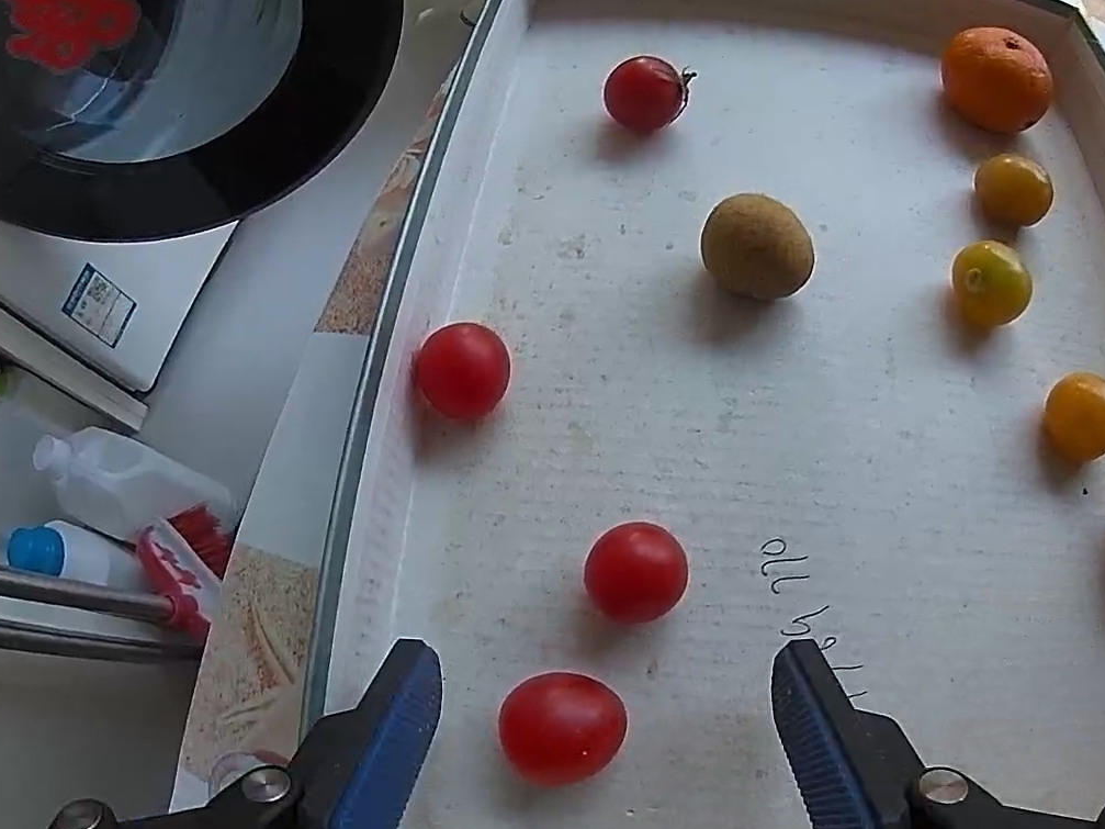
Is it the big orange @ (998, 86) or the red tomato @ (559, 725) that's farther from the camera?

the big orange

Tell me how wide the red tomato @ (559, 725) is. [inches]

0.9 inches

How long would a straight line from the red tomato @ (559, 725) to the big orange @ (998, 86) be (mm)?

215 millimeters

